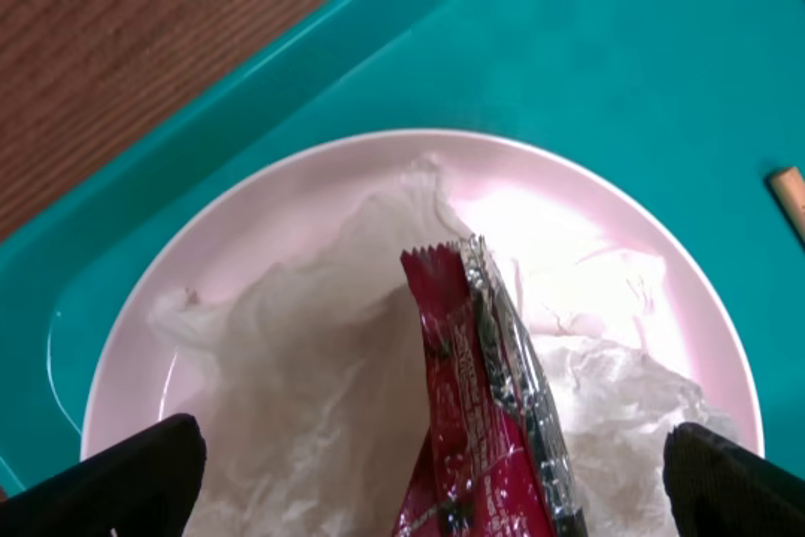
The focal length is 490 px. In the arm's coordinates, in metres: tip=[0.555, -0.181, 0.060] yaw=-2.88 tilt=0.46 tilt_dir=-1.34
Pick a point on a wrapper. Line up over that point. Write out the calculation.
Wrapper: at (500, 454)
Going straight down, the gripper lands at: (431, 435)
Offset right in the image ≈ 0.014 m
Offset up in the image ≈ -0.004 m
Image right, in the arm's axes = (cos(yaw), sin(yaw)) = (cos(-2.88), sin(-2.88)) = (-0.966, -0.259)
Image up, in the arm's axes = (-sin(yaw), cos(yaw)) = (0.259, -0.966)
Move = offset right × image right + offset up × image up = 0.014 × (-0.966, -0.259) + (-0.004) × (0.259, -0.966) = (-0.015, 0.000) m
Goal = tip + move = (0.555, -0.181) + (-0.015, 0.000) = (0.540, -0.181) m
Distance to move = √((-0.015)² + 0.000²) = 0.015 m
Lined up before the move (within 0.02 m)? 0.015 < 0.02, so yes
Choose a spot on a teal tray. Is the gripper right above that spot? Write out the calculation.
Teal tray: at (684, 94)
Going straight down, the gripper lands at: (431, 435)
Offset right in the image ≈ 0.081 m
Offset up in the image ≈ 0.091 m
Image right, in the arm's axes = (cos(yaw), sin(yaw)) = (cos(-2.88), sin(-2.88)) = (-0.966, -0.259)
Image up, in the arm's axes = (-sin(yaw), cos(yaw)) = (0.259, -0.966)
Move = offset right × image right + offset up × image up = 0.081 × (-0.966, -0.259) + 0.091 × (0.259, -0.966) = (-0.055, -0.109) m
Goal = tip + move = (0.555, -0.181) + (-0.055, -0.109) = (0.500, -0.290) m
Distance to move = √((-0.055)² + (-0.109)²) = 0.122 m
Lined up (within 0.02 m)? 0.122 ≥ 0.02, so no
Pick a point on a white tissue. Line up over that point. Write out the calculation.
White tissue: at (304, 349)
Going straight down, the gripper lands at: (431, 435)
Offset right in the image ≈ -0.035 m
Offset up in the image ≈ 0.011 m
Image right, in the arm's axes = (cos(yaw), sin(yaw)) = (cos(-2.88), sin(-2.88)) = (-0.966, -0.259)
Image up, in the arm's axes = (-sin(yaw), cos(yaw)) = (0.259, -0.966)
Move = offset right × image right + offset up × image up = -0.035 × (-0.966, -0.259) + 0.011 × (0.259, -0.966) = (0.037, -0.002) m
Goal = tip + move = (0.555, -0.181) + (0.037, -0.002) = (0.592, -0.183) m
Distance to move = √(0.037² + (-0.002)²) = 0.037 m
Lined up before the move (within 0.02 m)? 0.037 ≥ 0.02, so no
